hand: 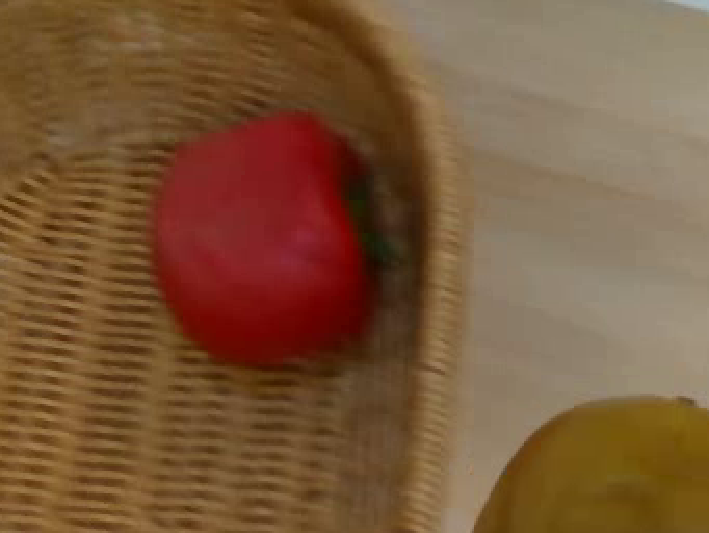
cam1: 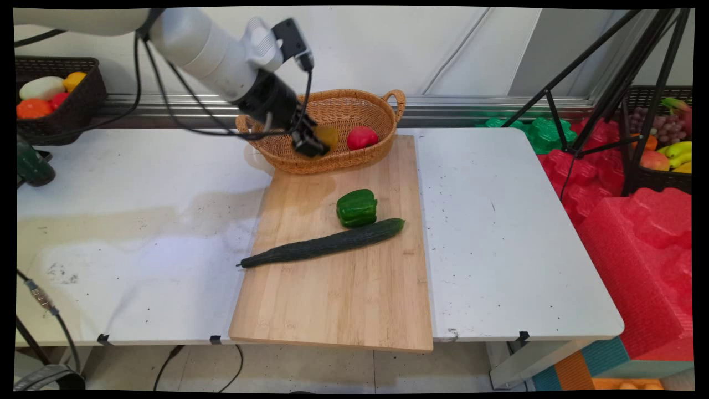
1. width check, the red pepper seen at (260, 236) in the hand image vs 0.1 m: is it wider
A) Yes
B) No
B) No
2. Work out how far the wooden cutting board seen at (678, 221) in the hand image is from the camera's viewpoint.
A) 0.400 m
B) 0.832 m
A) 0.400 m
